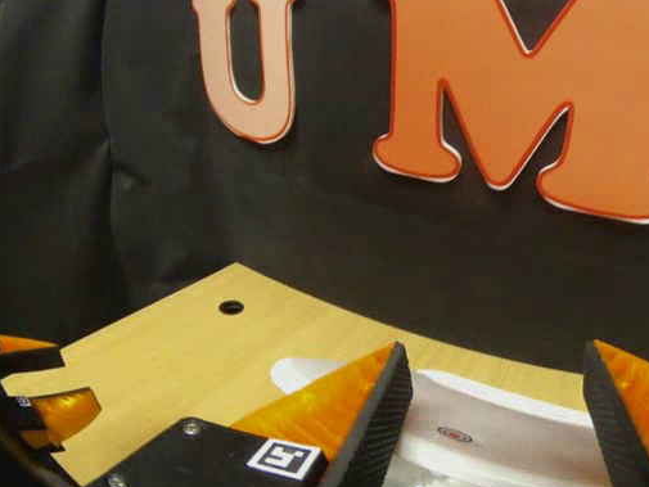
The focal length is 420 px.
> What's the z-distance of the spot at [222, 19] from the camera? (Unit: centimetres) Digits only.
55.5
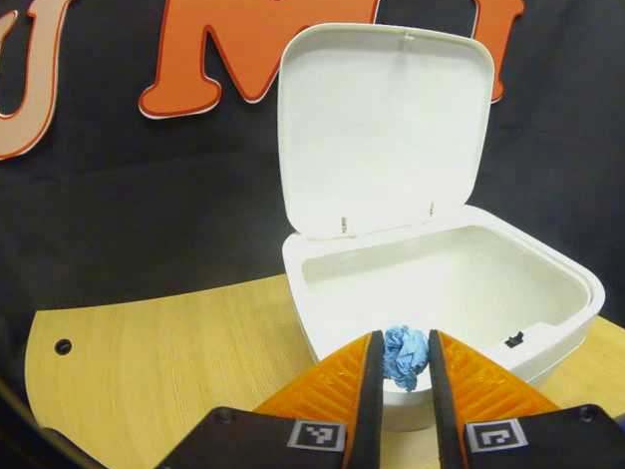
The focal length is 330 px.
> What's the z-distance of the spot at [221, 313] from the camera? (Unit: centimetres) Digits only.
60.7
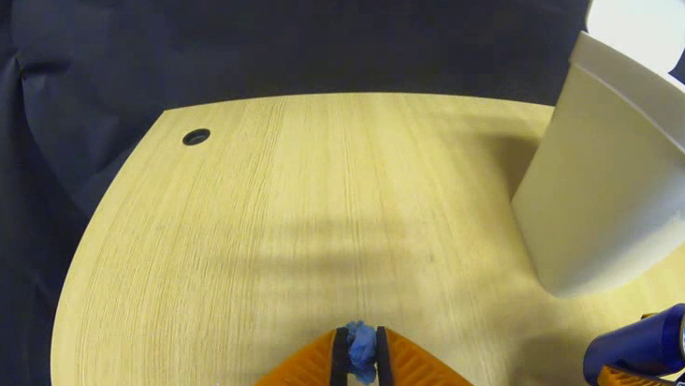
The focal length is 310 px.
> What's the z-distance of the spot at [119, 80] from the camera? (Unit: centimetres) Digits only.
40.8
